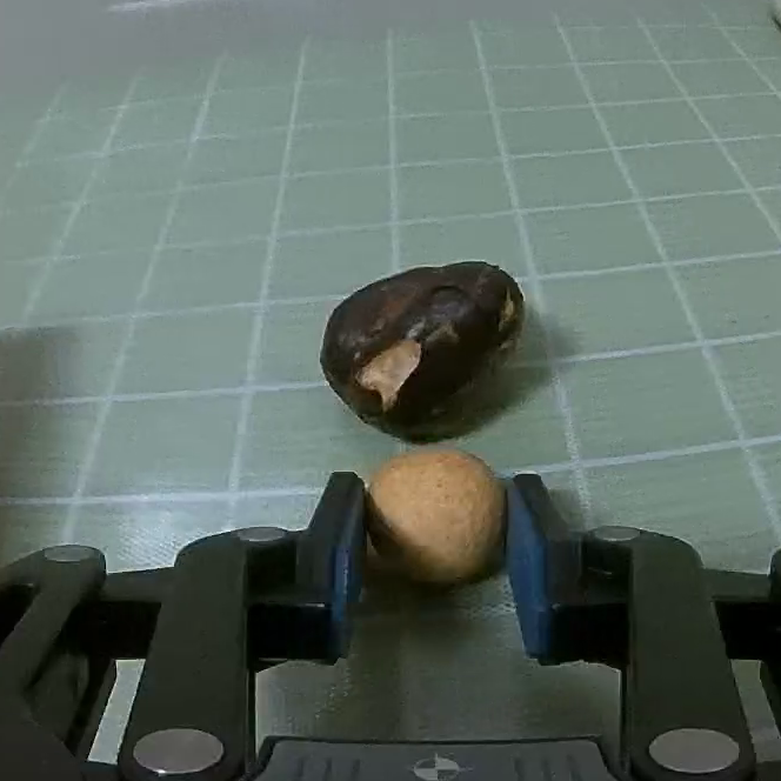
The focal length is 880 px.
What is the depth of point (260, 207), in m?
0.28
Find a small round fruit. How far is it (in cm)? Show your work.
Position in the image: (434, 505)
Opposite edges: (435, 448), (435, 583)
Size in the image = 583 - 448 = 135 px
Real size: about 2.2 cm
Depth = focal length * real size / size in the image = 880 * 2.2 / 135 = 14.3 cm
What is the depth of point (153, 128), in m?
0.33
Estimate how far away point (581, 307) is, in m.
0.23
